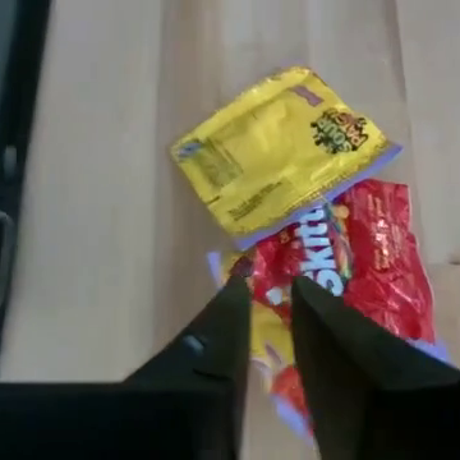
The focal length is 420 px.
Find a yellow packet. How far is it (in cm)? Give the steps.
Location: (285, 147)
Opposite edges: (206, 202), (348, 106)
Span in pixels = sqrt((348 - 206)^2 + (202 - 106)^2) = 171 px
True span: about 7.8 cm
Depth = focal length * true span / span in pixels = 420 * 7.8 / 171 = 19.2 cm
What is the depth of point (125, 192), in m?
0.197
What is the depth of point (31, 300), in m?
0.186
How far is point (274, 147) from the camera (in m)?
0.181
